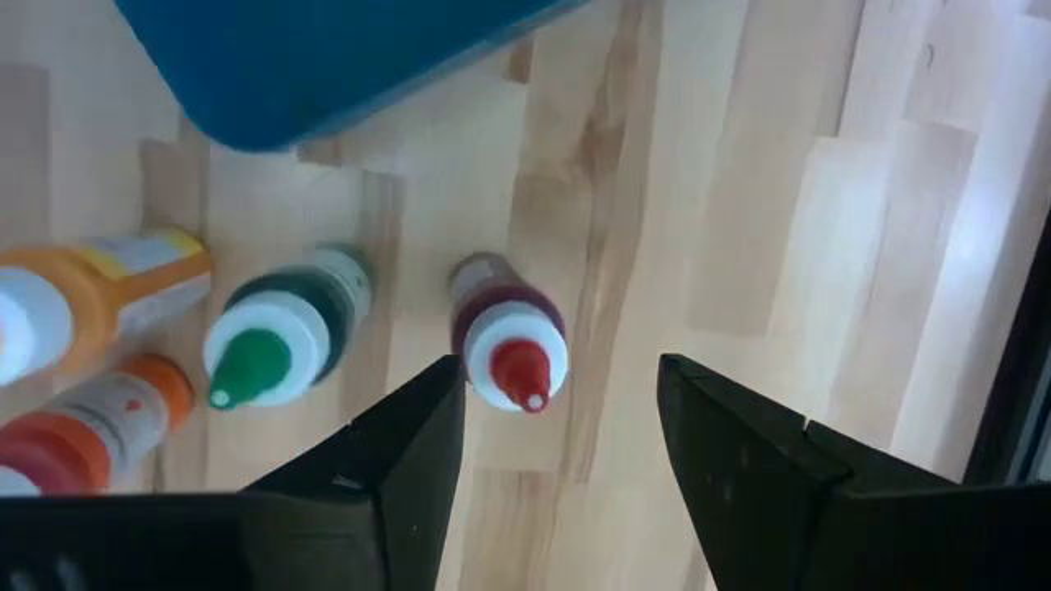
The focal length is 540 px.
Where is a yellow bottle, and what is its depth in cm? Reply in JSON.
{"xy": [92, 289], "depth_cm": 14.2}
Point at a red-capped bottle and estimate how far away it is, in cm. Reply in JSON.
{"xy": [509, 325], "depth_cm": 13.9}
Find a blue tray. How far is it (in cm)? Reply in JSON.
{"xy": [279, 68], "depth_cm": 20.3}
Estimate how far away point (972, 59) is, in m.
0.245
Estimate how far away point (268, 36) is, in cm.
20.0
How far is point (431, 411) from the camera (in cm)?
7.8
